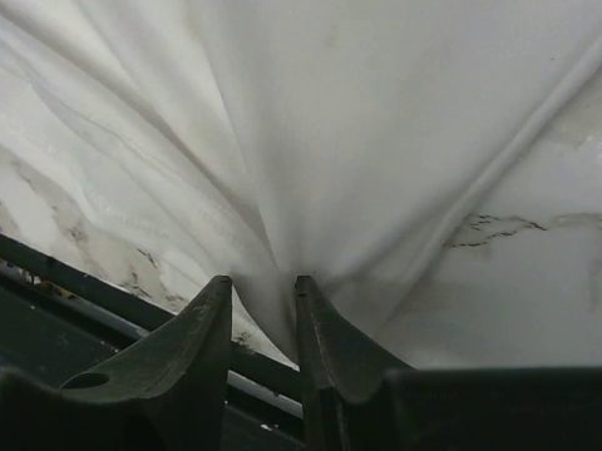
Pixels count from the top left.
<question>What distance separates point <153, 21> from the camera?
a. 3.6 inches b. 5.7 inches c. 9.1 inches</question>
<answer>b.</answer>
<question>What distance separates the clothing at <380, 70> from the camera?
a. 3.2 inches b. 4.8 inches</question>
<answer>b.</answer>
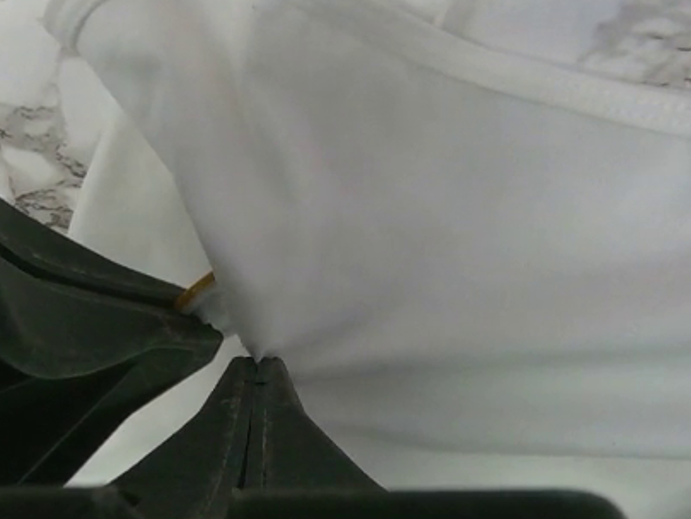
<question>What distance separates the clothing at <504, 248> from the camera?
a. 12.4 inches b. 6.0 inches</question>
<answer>b.</answer>
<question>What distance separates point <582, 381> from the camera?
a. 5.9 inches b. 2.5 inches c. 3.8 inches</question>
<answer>a.</answer>
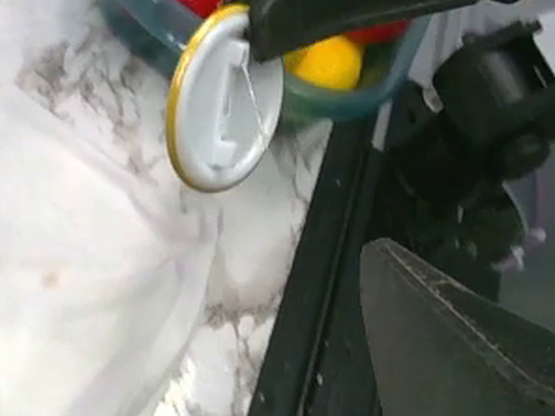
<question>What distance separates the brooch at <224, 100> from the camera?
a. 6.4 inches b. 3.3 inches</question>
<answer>a.</answer>
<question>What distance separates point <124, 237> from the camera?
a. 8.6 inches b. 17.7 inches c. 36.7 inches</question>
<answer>b.</answer>
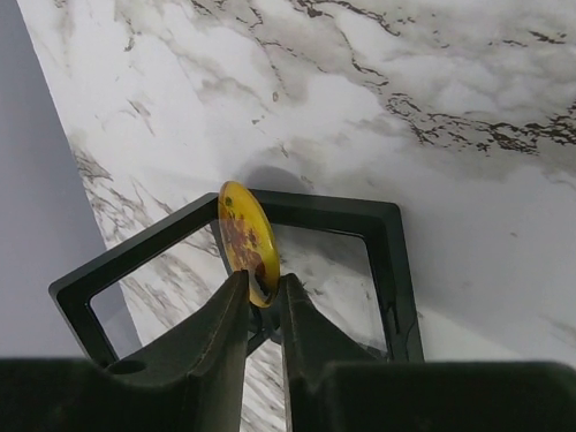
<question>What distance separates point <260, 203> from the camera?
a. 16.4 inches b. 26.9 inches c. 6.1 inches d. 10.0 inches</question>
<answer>c.</answer>
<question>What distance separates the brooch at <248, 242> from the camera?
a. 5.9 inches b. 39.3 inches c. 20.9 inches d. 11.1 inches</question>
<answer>a.</answer>
